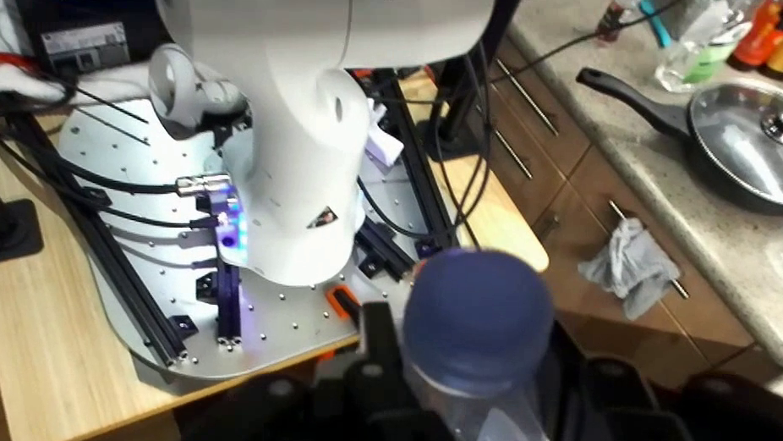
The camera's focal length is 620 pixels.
**At what distance from the camera does the blue cap appear? Measure in inches. Format: JSON**
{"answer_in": 5.4}

**How wide must the gripper open to fit around the blue cap? Measure in inches. Format: JSON**
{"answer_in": 1.3}

